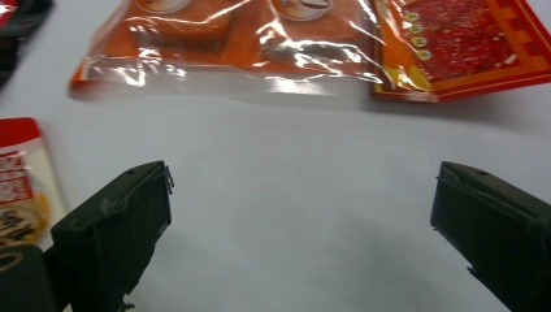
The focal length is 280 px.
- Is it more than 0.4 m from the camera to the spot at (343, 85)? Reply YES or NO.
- NO.
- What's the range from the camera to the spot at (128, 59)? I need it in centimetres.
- 17 cm.
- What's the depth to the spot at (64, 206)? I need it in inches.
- 5 in.
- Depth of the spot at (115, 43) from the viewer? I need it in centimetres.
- 16 cm.
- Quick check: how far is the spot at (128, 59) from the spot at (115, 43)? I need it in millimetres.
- 11 mm.
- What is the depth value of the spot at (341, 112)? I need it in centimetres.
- 15 cm.
